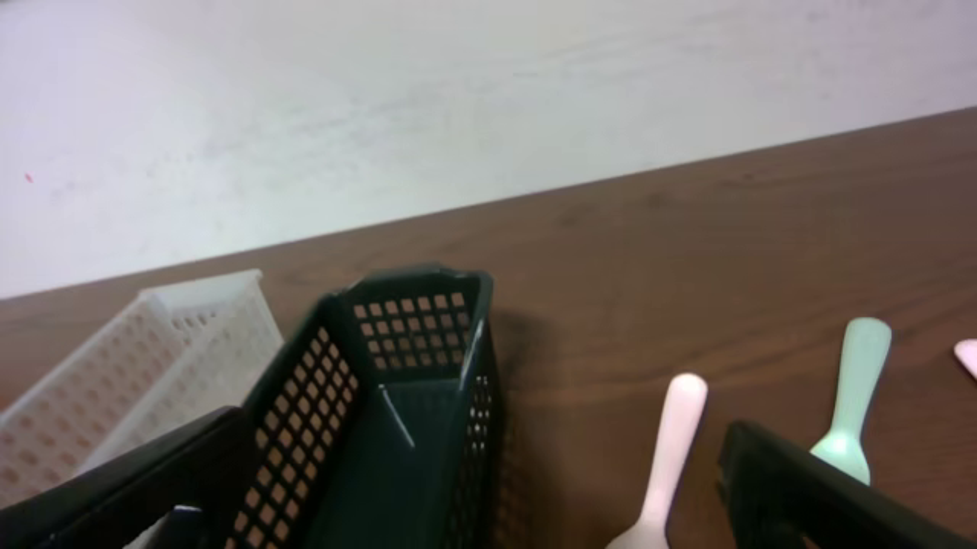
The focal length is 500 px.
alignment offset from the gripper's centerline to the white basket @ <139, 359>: 27.5 cm left, 15.3 cm down
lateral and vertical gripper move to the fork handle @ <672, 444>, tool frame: 10.5 cm right, 13.2 cm down
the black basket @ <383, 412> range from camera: 36.2 cm
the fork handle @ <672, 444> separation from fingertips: 22.0 cm
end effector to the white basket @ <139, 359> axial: 25.1 cm
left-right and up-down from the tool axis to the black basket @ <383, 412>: 7.5 cm left, 17.2 cm down
